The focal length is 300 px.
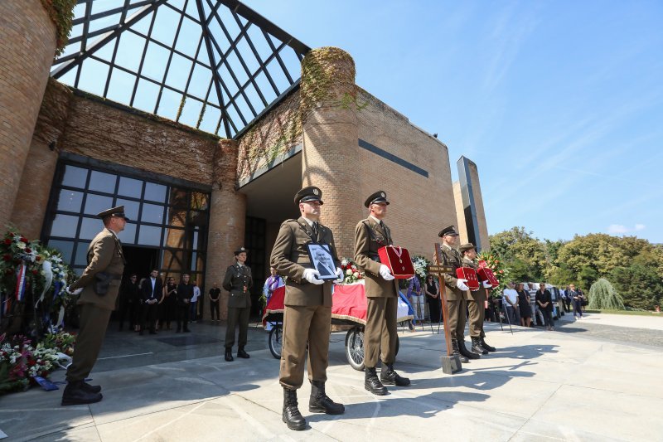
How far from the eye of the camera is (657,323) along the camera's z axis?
40.9ft

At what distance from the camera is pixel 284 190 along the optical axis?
48.7 feet

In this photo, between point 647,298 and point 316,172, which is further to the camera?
point 647,298

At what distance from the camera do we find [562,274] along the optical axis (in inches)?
1344

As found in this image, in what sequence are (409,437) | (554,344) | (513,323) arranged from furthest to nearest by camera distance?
(513,323)
(554,344)
(409,437)

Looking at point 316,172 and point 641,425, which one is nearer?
point 641,425

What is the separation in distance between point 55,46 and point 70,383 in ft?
32.0

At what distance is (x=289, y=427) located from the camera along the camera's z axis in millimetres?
2318

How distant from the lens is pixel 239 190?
1443 centimetres

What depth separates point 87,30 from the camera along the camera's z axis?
1136 cm

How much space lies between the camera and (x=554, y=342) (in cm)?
589

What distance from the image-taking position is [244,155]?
14430 mm

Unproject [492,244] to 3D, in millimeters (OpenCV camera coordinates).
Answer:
(25002, 3599, 47156)

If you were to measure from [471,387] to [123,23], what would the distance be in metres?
16.9

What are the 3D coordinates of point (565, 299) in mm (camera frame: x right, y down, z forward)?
(17038, 5730, 22125)

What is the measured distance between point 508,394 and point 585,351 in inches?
127

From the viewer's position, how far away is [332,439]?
2111 mm

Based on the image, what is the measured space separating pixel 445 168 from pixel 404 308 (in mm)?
13988

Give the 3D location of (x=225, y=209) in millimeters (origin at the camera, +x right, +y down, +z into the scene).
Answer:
(-4940, -538, 14102)

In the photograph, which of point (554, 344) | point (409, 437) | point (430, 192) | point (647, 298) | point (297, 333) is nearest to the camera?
point (409, 437)

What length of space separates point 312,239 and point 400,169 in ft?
37.6

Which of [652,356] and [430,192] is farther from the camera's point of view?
[430,192]

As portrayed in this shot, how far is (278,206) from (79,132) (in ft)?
28.9
